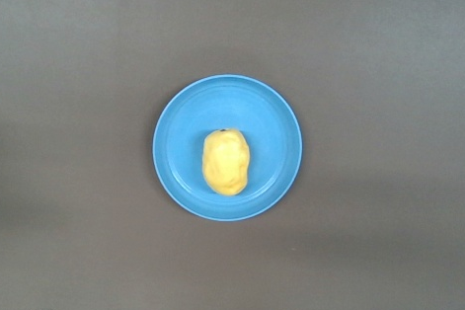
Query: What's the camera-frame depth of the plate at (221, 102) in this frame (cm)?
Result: 51.3
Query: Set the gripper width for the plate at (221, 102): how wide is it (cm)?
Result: 20.0
